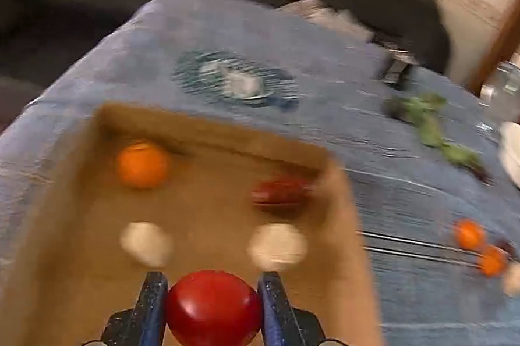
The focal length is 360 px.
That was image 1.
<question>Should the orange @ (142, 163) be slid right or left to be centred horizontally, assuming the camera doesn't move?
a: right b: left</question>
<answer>a</answer>
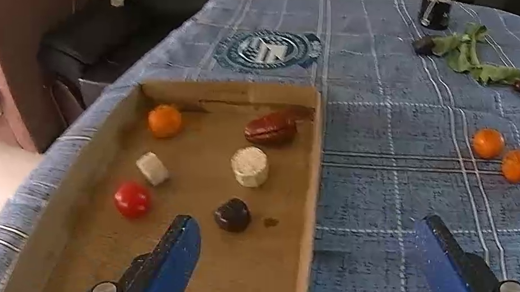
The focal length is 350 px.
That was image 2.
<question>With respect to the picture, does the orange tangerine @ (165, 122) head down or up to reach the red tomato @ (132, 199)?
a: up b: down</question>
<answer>b</answer>
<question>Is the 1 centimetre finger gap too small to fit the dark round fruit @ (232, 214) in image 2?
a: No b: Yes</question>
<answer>b</answer>
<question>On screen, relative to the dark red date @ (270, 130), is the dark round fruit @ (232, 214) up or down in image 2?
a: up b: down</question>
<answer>b</answer>
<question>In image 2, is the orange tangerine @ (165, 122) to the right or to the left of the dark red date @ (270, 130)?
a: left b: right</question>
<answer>a</answer>
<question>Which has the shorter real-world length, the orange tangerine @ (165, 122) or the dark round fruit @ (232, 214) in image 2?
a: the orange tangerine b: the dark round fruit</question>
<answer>b</answer>
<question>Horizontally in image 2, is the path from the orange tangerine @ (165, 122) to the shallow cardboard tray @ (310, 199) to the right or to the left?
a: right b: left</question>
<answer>a</answer>
